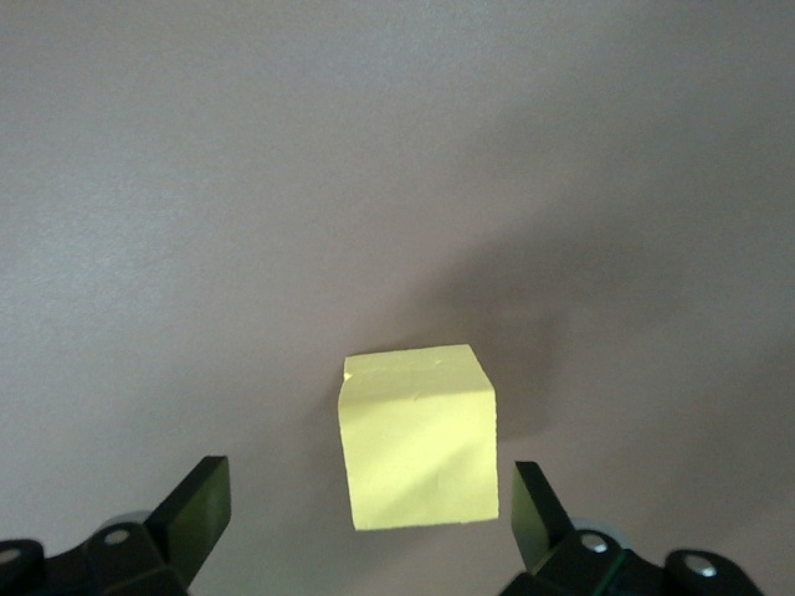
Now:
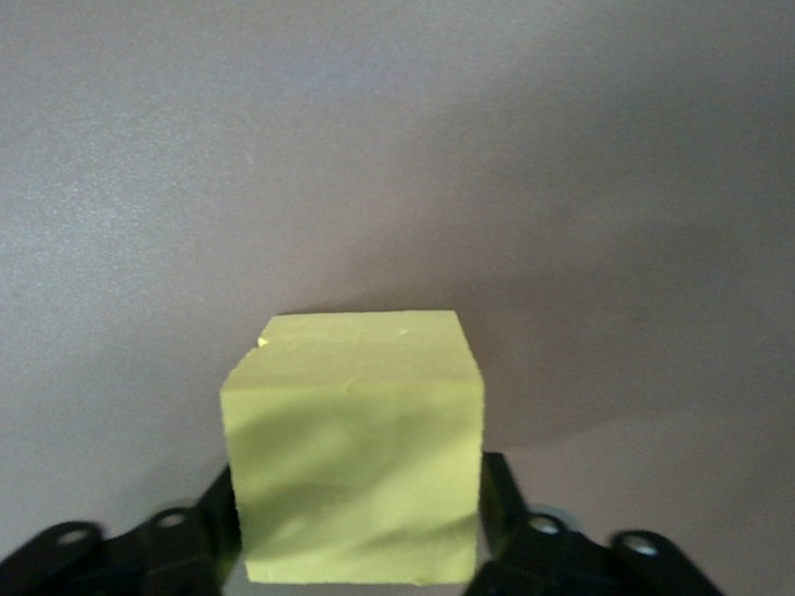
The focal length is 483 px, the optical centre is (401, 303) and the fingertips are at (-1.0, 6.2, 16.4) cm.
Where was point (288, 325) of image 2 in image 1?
[360, 363]
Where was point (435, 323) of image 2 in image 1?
[457, 354]
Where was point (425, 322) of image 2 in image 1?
[451, 354]
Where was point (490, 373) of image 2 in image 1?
[495, 384]
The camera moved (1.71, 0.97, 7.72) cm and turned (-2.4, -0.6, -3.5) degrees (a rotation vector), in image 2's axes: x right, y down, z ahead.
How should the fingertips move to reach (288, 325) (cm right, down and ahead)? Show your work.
Match in image 1: (360, 363)
Lens distortion: small
With the camera's turn undone = (360, 363) rotated by (2.4, 0.6, 3.5) degrees = (362, 340)
Shift in x = 362 - 288 = 74 px
Pixels from centre = 362 - 401 = -39 px
Depth = (focal length * move right - pixels from centre * move ahead) / shift = (483 * 1.71 - (-39) * 7.72) / 74 = (825.93 - (-301.08)) / 74 = 1127.01 / 74 = 15.2 cm
Right of the camera = (x - centre x) * depth / focal length = (288 - 401) * 15.2 / 483 = -3.6 cm
Down from the camera = (y - centre y) * depth / focal length = (325 - 303) * 15.2 / 483 = 0.7 cm
Offset = (right, down, depth) - fingertips = (-3.6, 0.7, 15.2) - (-1.0, 6.2, 16.4) = (-2.6, -5.5, -1.2) cm
Between the fingers? no
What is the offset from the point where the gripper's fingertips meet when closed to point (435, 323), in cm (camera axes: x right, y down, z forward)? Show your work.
Match in image 1: (457, 354)
Lens distortion: small
With the camera's turn undone = (457, 354) rotated by (2.4, 0.6, 3.5) degrees = (459, 337)
Shift in x = 459 - 435 = 24 px
Pixels from centre = 459 - 401 = 58 px
Depth = (focal length * move right - pixels from centre * move ahead) / shift = (483 * 1.71 - 58 * 7.72) / 24 = (825.93 - 447.76) / 24 = 378.17 / 24 = 15.8 cm
Right of the camera = (x - centre x) * depth / focal length = (435 - 401) * 15.8 / 483 = 1.1 cm
Down from the camera = (y - centre y) * depth / focal length = (323 - 303) * 15.8 / 483 = 0.7 cm
Offset = (right, down, depth) - fingertips = (1.1, 0.7, 15.8) - (-1.0, 6.2, 16.4) = (2.1, -5.5, -0.6) cm
Between the fingers? no
